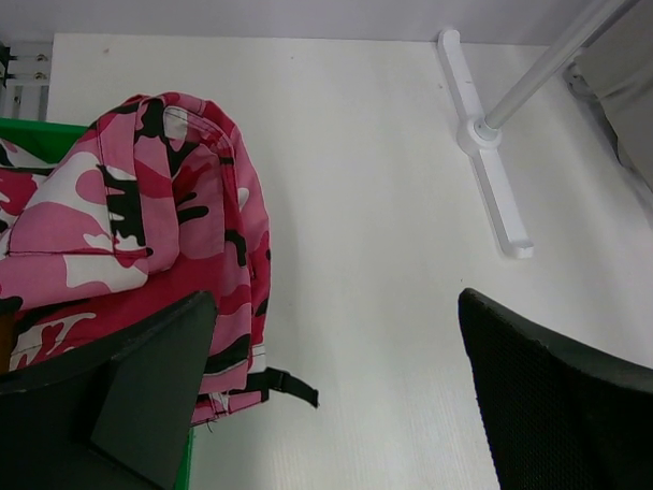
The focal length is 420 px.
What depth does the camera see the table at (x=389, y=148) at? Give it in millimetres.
573 millimetres.
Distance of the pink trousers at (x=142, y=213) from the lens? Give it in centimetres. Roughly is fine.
37 centimetres.
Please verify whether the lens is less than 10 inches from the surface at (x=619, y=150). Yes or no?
No.
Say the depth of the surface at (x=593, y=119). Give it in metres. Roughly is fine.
0.66 metres.
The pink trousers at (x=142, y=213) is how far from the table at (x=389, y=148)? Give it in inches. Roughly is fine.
13 inches.
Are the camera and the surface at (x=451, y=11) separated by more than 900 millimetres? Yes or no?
No.
